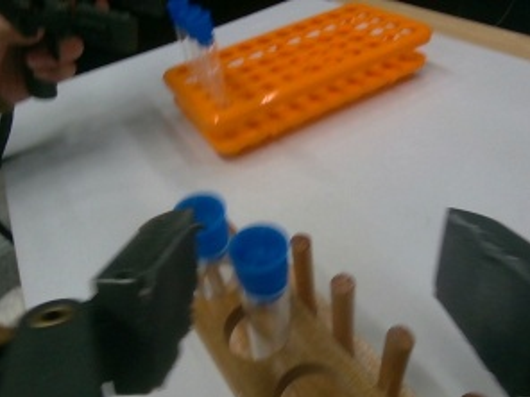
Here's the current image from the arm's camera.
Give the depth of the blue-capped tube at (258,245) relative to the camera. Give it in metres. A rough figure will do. That's 0.11 m.
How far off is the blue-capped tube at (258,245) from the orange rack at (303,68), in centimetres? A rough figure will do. Roughly 28 cm.
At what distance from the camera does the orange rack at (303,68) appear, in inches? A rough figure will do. Somewhere near 14 in.
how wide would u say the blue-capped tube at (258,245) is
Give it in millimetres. Something like 12 mm.
